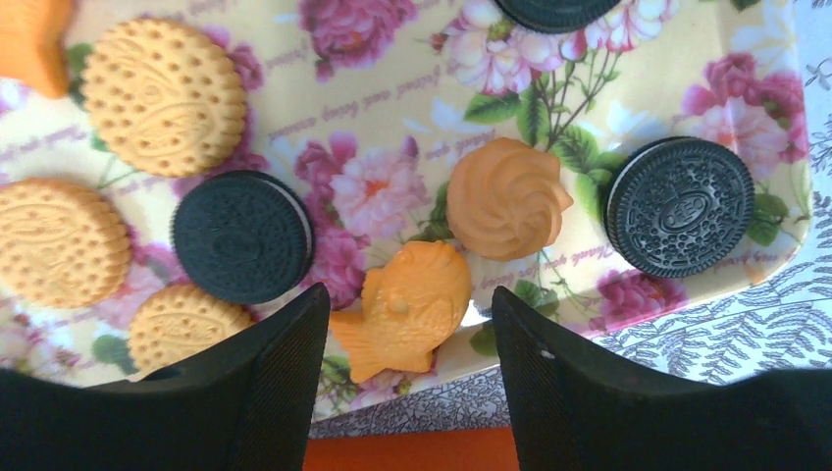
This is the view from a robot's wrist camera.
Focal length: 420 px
the orange swirl physical width = 40 millimeters
Euclidean the floral tray @ (392,88)–the orange swirl @ (507,196) = 52 millimeters
